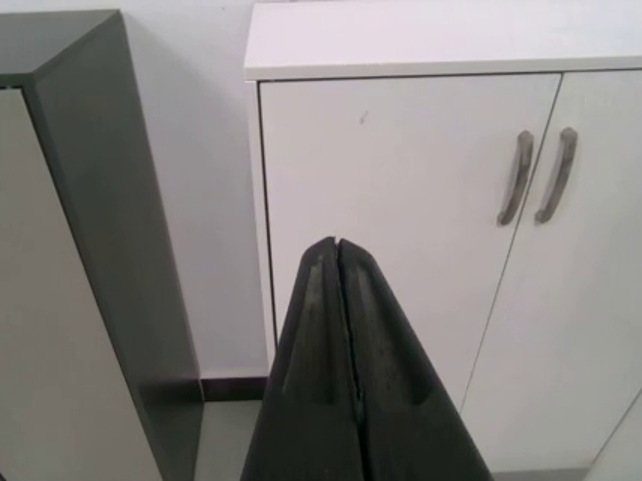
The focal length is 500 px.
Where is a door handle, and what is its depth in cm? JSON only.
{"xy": [527, 141], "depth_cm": 40.2}
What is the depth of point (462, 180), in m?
0.429
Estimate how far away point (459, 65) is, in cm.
36.9
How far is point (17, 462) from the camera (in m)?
0.691
